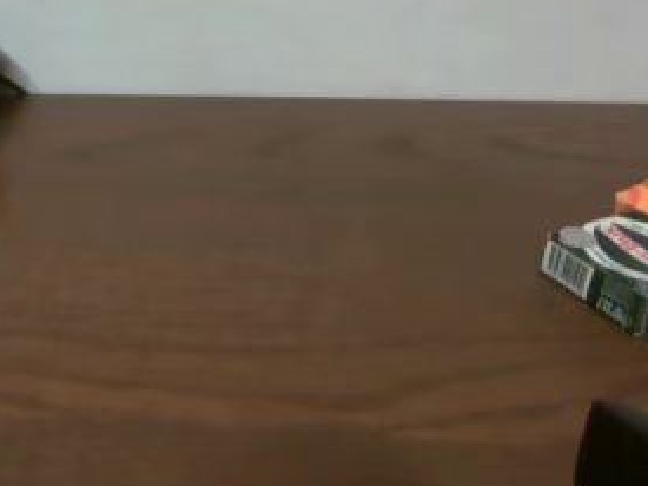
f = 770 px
So how far away from us is the spot at (x=50, y=402) in this picture? -> about 32.5 cm
Depth of the spot at (x=192, y=48) from the viewer? -> about 58.6 cm
As seen in the photo, which lies farther from the camera: the spot at (x=512, y=284) or the spot at (x=215, y=175)? -> the spot at (x=215, y=175)
The spot at (x=578, y=237): less than 50 cm from camera? True or false? -> true
